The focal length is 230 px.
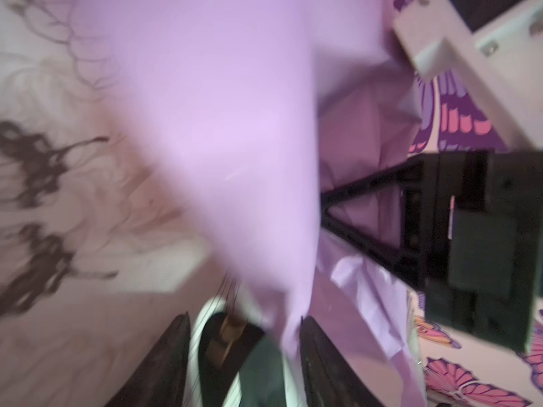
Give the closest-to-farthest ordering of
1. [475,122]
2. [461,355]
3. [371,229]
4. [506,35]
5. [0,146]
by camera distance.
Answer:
1. [0,146]
2. [506,35]
3. [371,229]
4. [475,122]
5. [461,355]

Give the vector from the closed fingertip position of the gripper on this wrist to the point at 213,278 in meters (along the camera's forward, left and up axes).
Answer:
(0.016, 0.016, 0.014)

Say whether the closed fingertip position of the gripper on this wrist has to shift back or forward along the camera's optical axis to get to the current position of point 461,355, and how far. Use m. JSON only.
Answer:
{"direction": "forward", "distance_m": 0.391}

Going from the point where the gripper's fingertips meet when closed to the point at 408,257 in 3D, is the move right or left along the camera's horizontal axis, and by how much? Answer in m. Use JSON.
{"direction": "right", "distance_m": 0.080}

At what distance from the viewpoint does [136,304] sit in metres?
0.08

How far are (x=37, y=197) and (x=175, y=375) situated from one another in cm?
6.8

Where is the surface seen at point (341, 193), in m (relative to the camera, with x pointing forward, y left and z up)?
(0.147, -0.042, 0.006)

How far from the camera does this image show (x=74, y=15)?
0.07 meters

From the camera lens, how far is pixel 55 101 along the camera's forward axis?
63 millimetres

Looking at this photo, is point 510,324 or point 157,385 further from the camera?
point 510,324

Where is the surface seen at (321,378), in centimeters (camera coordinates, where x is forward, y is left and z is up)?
(7.3, -1.5, -5.0)

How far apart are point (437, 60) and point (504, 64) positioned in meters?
0.03

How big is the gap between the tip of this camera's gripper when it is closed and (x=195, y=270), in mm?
32

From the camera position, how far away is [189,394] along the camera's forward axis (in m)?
0.10

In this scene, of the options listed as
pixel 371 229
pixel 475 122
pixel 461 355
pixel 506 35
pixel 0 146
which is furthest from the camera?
pixel 461 355

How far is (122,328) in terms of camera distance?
7.8 cm

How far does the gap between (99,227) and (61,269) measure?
0.01 meters

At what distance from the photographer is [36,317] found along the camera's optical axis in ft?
0.20

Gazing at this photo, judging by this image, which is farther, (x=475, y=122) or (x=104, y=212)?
(x=475, y=122)

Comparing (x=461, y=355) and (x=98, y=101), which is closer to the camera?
(x=98, y=101)

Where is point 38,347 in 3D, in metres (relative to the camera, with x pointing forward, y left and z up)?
(0.060, 0.068, -0.040)

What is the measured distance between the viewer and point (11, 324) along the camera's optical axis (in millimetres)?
55

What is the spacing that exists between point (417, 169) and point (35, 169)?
0.489 ft

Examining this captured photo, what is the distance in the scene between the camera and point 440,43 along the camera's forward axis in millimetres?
114

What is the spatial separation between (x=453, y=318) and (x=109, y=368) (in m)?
0.13

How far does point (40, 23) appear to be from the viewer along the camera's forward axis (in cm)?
6.0
